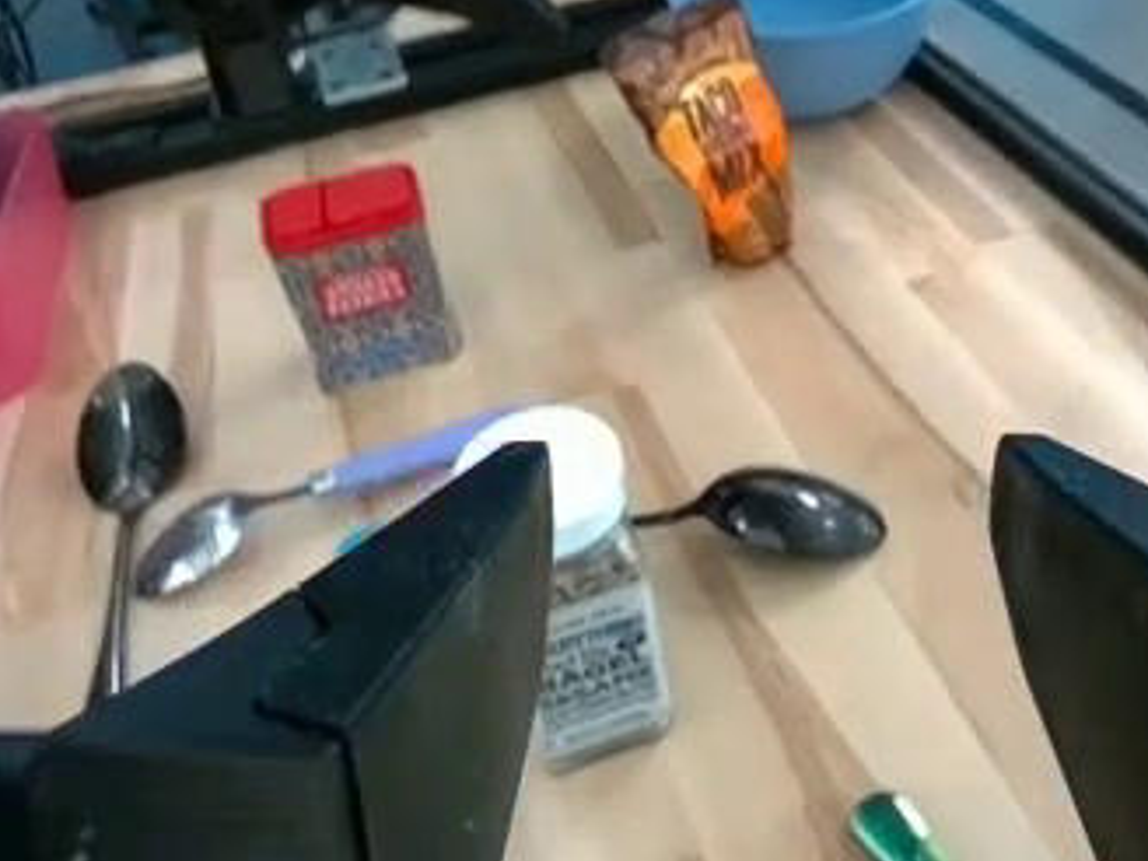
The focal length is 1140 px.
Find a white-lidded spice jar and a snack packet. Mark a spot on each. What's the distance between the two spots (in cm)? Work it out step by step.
White-lidded spice jar: pixel (607, 687), depth ≈ 32.8 cm
Snack packet: pixel (684, 57), depth ≈ 51.3 cm
Difference across the image ≈ 22.2 cm
Depth difference = 51.3 - 32.8 = 18.5 cm
Straight-line distance = √(difference across the image² + depth difference²) = √(22.2² + 18.5²) = 28.9 cm
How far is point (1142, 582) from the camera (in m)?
0.085
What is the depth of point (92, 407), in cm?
47.0
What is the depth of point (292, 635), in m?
0.068
